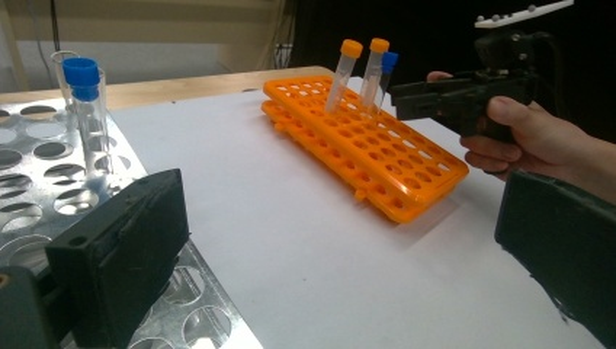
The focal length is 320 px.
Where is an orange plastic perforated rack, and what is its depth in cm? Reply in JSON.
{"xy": [403, 172], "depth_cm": 30.9}
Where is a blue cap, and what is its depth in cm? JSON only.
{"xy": [80, 67], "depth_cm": 15.6}
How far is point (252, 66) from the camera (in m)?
1.958
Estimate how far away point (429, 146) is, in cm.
37.1
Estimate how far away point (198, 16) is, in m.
1.510
